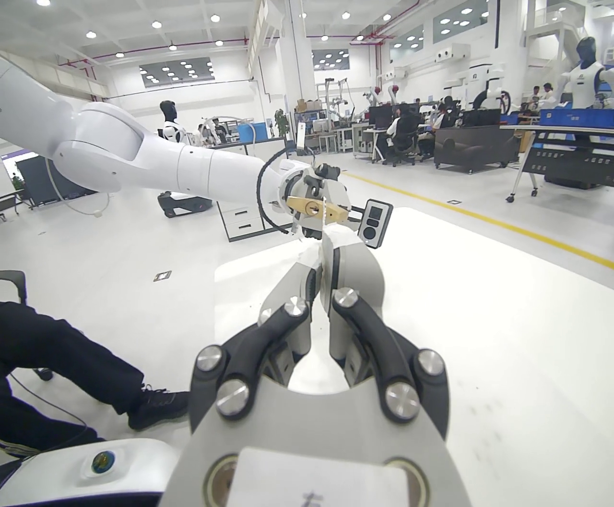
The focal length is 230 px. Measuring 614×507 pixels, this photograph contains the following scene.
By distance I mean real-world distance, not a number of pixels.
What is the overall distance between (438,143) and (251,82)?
4807 mm

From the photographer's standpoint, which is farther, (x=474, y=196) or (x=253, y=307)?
(x=474, y=196)

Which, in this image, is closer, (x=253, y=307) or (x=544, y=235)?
(x=253, y=307)

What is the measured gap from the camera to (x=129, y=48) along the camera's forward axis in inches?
190.27

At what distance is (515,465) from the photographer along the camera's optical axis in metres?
0.174

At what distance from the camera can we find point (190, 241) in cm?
265.5

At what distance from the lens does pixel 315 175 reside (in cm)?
27.9

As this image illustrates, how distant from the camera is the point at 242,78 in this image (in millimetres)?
5702

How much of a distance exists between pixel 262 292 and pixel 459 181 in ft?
11.865

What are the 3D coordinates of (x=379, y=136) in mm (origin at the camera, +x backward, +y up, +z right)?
(-4899, 2291, 1505)

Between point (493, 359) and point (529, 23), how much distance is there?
7.508 metres

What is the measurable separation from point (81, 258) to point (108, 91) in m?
5.273

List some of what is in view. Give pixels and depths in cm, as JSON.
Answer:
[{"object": "keyhole", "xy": [313, 208], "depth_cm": 27.6}]

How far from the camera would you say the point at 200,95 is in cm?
555.1

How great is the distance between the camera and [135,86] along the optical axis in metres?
5.250

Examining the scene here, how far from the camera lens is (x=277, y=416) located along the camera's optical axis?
0.178ft

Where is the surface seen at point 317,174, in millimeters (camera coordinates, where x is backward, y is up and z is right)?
(-275, 82, 10)
